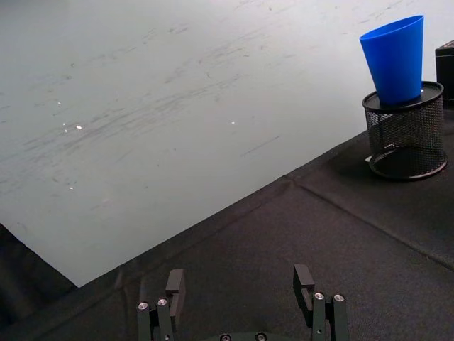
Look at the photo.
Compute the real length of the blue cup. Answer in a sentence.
My estimate is 3.8 inches.
